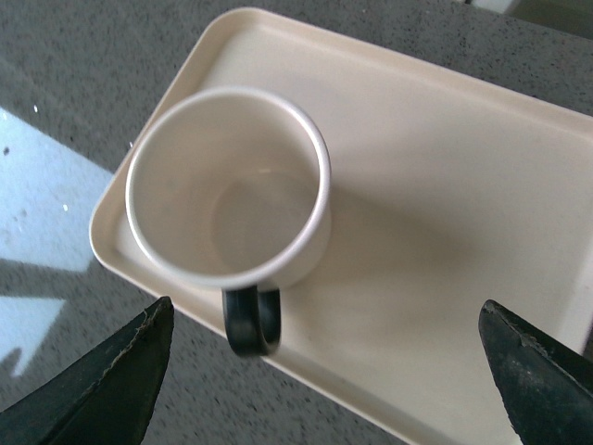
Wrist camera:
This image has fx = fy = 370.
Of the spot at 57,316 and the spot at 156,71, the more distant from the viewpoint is the spot at 156,71.
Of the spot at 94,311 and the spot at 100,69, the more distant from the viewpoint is the spot at 100,69.
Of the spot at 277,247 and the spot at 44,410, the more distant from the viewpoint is the spot at 277,247.
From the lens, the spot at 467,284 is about 22.2 cm away.
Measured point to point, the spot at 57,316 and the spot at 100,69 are 20.0 cm apart.
